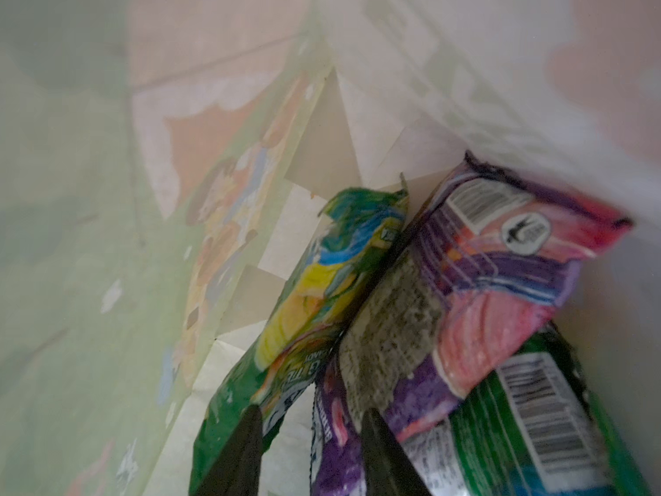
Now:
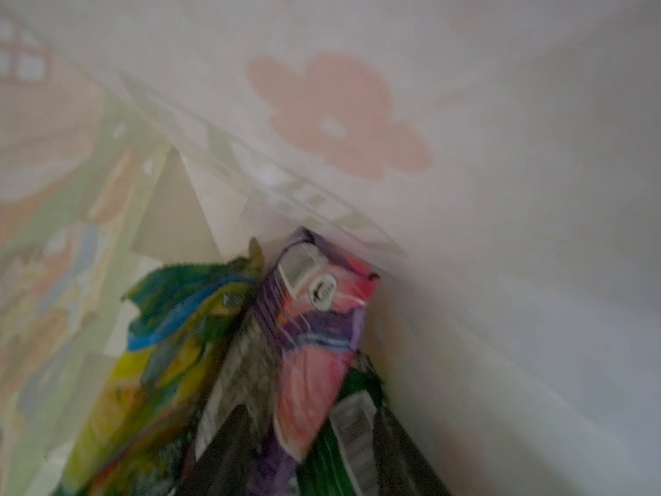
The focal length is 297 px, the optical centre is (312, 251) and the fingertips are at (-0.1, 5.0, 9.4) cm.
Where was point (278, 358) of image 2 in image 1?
[437, 294]
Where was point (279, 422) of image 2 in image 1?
[440, 356]
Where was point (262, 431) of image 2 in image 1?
[412, 360]
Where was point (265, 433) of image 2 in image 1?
[417, 363]
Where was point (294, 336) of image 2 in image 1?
[472, 276]
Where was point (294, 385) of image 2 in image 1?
[467, 325]
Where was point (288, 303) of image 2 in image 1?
[465, 239]
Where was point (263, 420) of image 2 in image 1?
[414, 350]
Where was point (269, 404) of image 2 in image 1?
[422, 336]
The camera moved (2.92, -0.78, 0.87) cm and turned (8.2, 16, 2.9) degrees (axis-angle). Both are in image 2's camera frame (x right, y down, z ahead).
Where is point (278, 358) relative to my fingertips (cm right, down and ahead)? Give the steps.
Same point in image 1: (437, 294)
Lens distortion: small
Without the rotation = (437, 294) rotated by (-8.2, -16, -2.9) degrees = (353, 330)
Shift in x = 353 - 278 = 75 px
Pixels from centre = 353 - 312 = 41 px
Depth = (focal length * move right - pixels from centre * move ahead) / shift = (297 * 2.92 - 41 * 0.87) / 75 = (867.24 - 35.67) / 75 = 831.57 / 75 = 11.1 cm
Right of the camera ≈ -1.3 cm
Down from the camera ≈ 3.8 cm
From the fingertips = (right, down, depth) - fingertips = (-1.3, 3.8, 11.1) - (-0.1, 5.0, 9.4) = (-1.2, -1.2, 1.7) cm
Between the fingers? no
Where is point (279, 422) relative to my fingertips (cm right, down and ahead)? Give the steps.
Same point in image 1: (440, 356)
Lens distortion: small
Without the rotation = (440, 356) rotated by (-8.2, -16, -2.9) degrees = (361, 391)
Shift in x = 361 - 279 = 82 px
Pixels from centre = 361 - 312 = 49 px
Depth = (focal length * move right - pixels from centre * move ahead) / shift = (297 * 2.92 - 49 * 0.87) / 82 = (867.24 - 42.63) / 82 = 824.61 / 82 = 10.1 cm
Right of the camera ≈ -1.1 cm
Down from the camera ≈ 5.5 cm
From the fingertips = (right, down, depth) - fingertips = (-1.1, 5.5, 10.1) - (-0.1, 5.0, 9.4) = (-1.0, 0.5, 0.7) cm
Between the fingers? yes
